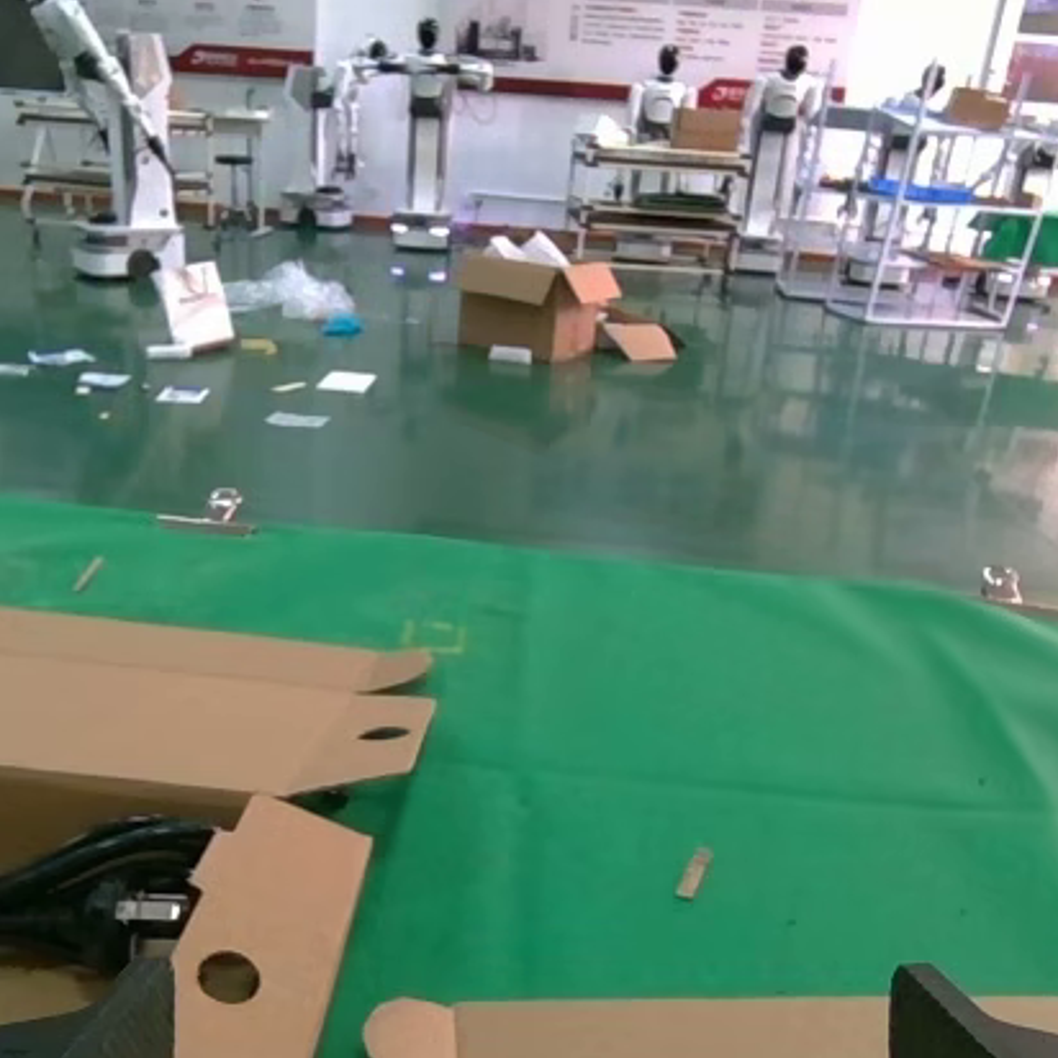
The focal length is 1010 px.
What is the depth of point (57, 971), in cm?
36.8
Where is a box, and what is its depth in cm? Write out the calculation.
Location: (537, 306)
Edges: (460, 304), (596, 316)
Size in pixels = √((596 - 460)² + (316 - 304)²) = 137 px
Real size ≈ 56.9 cm
Depth = focal length × real size / size in pixels = 1010 × 56.9 / 137 = 419.5 cm
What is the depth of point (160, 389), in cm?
353.8
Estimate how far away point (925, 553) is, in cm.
280.3
